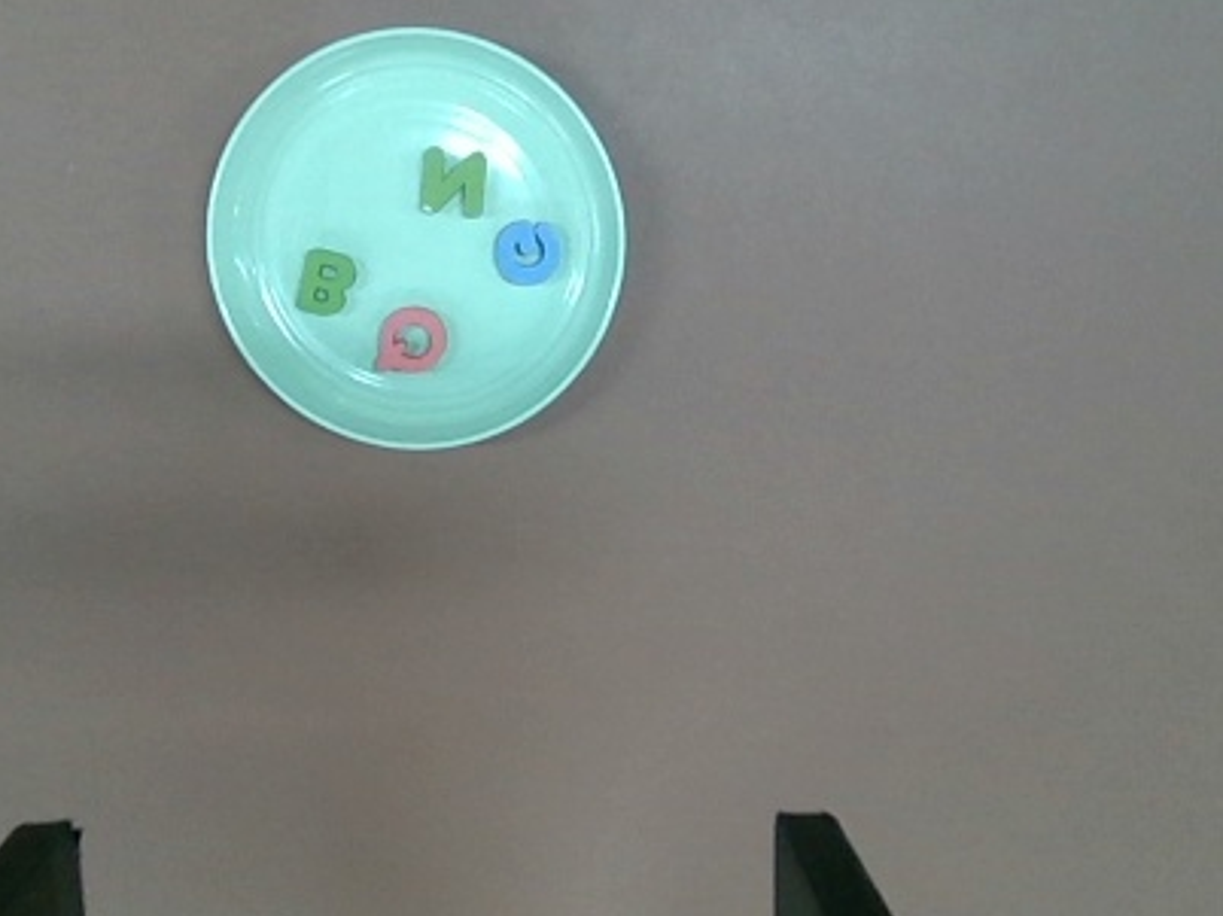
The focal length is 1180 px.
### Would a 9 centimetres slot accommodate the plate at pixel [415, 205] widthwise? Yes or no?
No.

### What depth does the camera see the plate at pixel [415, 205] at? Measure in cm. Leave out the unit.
57.5

